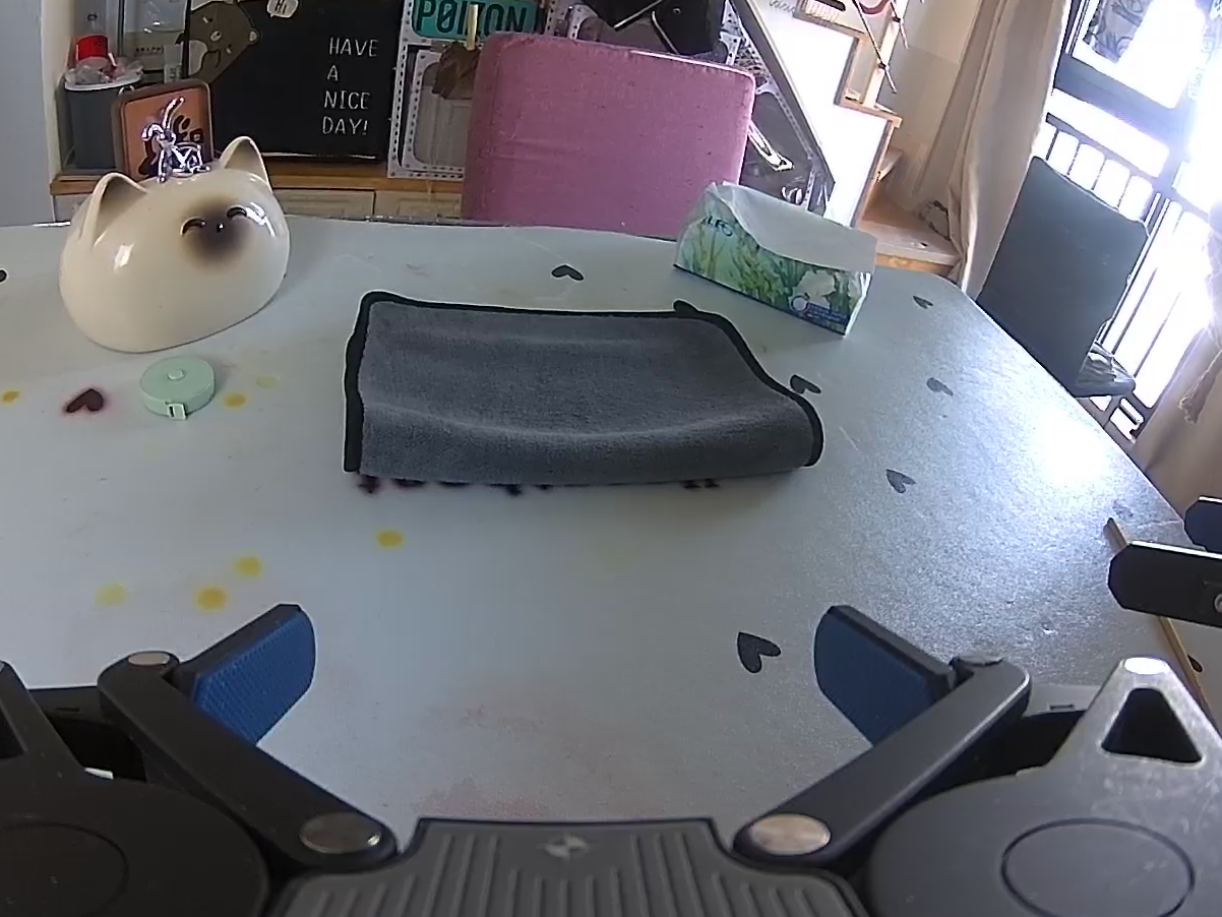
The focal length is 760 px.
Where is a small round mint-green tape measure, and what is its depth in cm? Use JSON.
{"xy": [179, 384], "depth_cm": 41.9}
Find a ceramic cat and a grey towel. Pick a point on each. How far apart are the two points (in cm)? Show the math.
Ceramic cat: pixel (162, 264), depth ≈ 42.5 cm
Grey towel: pixel (455, 393), depth ≈ 46.2 cm
Offset across the image ≈ 20.6 cm
Depth offset = 46.2 - 42.5 = 3.7 cm
Total distance = sqrt(offset across the image^2 + depth offset^2) = sqrt(20.6^2 + 3.7^2) = 20.9 cm
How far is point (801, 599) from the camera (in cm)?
39.5
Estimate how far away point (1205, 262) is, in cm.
180.6
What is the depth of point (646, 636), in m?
0.358
